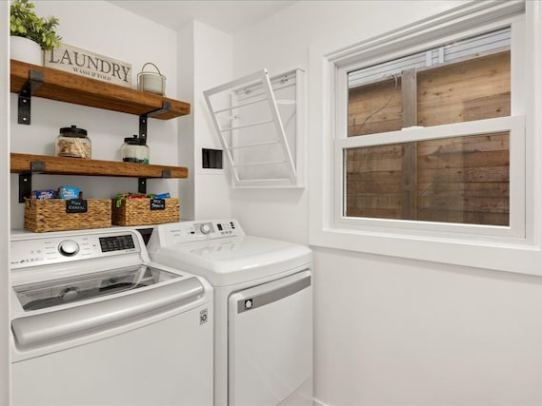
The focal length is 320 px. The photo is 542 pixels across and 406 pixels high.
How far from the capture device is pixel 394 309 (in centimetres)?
171

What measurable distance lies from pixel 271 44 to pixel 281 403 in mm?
2217

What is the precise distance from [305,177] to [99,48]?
1531 millimetres

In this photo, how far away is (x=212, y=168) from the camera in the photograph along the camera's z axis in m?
2.39

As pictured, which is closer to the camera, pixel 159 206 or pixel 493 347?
pixel 493 347

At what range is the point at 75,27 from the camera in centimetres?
189

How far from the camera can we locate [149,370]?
113cm

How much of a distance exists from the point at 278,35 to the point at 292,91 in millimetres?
427

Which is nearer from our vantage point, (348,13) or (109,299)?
(109,299)

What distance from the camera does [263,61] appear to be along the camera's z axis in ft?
7.54

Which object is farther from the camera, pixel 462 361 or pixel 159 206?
pixel 159 206

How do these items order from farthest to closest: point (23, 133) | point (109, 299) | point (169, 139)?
point (169, 139)
point (23, 133)
point (109, 299)

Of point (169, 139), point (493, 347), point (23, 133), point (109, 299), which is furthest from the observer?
point (169, 139)

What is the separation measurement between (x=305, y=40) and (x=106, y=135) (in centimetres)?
141

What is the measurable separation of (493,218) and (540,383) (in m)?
0.68

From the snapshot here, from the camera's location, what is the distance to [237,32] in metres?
2.47

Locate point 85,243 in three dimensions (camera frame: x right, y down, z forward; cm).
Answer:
(-92, 20, 157)

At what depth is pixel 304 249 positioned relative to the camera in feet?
6.09

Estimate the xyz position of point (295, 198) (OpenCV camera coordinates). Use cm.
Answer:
(16, -3, 211)

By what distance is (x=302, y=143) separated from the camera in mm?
2042

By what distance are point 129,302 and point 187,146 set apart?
1.43 m

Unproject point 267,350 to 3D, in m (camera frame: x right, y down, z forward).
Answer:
(-0.02, 0.71, 1.55)

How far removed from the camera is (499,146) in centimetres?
148
